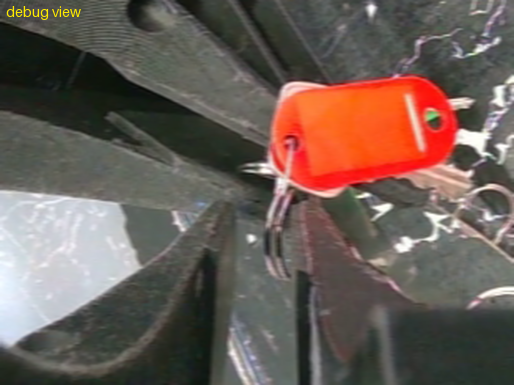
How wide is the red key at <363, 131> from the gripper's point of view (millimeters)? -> 23 mm
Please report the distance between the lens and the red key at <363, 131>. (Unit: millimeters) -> 154 mm
